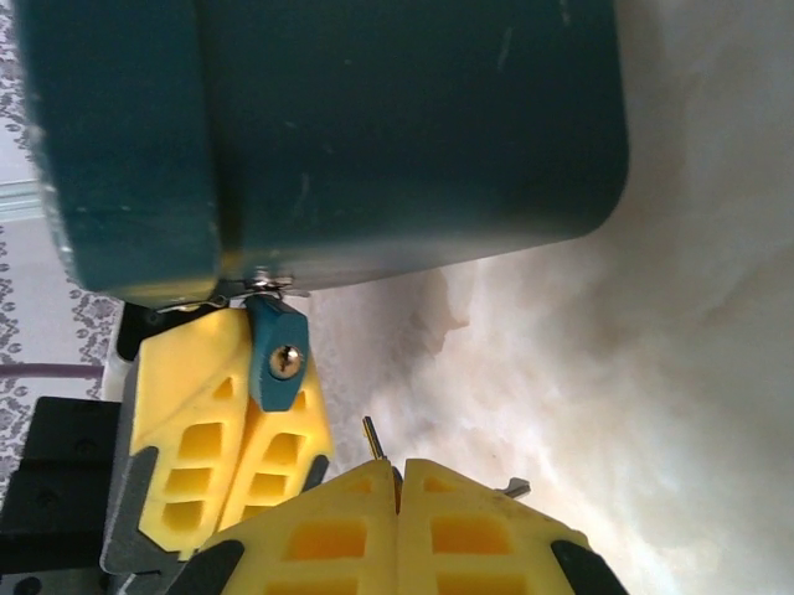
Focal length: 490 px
How far away from the viewer does the teal-blue padlock sit in cm? A rough figure will do. Tell me briefly.
Its depth is about 11cm.
Give the true size of the teal-blue padlock along its longest axis. Give it in cm. A rough figure will do. Tell me briefly.
Roughly 3cm.
Is the teal-blue padlock more than 3cm wide, edge to edge?
No
